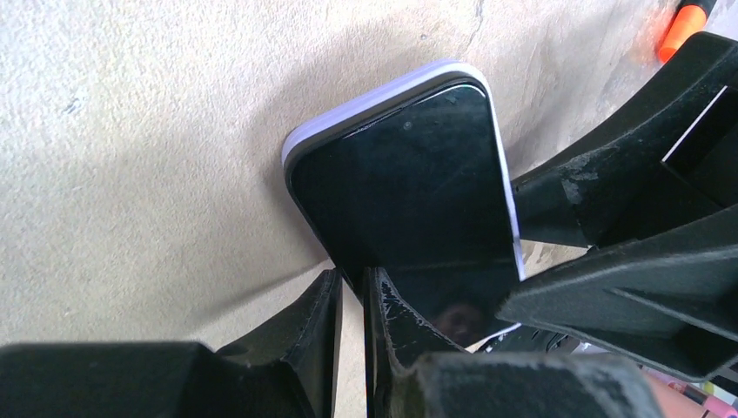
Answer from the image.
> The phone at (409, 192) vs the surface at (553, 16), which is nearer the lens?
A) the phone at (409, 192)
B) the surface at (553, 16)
A
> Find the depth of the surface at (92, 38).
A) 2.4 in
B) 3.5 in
B
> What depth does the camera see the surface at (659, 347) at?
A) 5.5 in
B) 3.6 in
A
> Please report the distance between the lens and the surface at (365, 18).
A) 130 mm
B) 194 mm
A
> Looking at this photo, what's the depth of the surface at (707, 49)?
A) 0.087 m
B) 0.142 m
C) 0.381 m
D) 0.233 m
B
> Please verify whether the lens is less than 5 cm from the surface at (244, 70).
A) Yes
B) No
B
